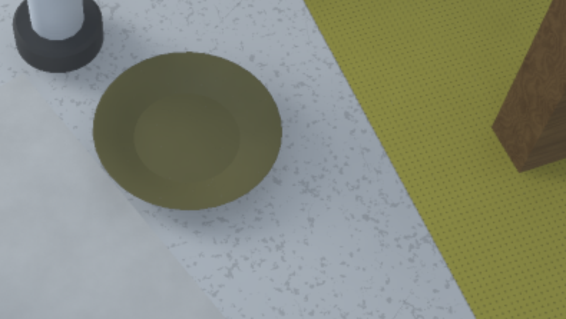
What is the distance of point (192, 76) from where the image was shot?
1.15 m

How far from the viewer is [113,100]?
1.11m

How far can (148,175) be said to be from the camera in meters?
1.08

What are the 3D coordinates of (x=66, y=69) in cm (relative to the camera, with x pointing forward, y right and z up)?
(114.0, -22.9, 9.6)

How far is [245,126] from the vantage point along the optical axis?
1126 mm

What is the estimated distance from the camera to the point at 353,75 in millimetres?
2336

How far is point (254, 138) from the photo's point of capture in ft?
3.66

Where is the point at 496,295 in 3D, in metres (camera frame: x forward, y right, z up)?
(2.096, 0.398, -0.256)

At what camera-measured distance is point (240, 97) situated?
1.14 meters

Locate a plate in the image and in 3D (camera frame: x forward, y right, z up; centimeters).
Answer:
(186, 130), at (112.0, -9.9, 3.0)

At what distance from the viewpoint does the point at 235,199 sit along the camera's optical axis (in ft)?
3.49
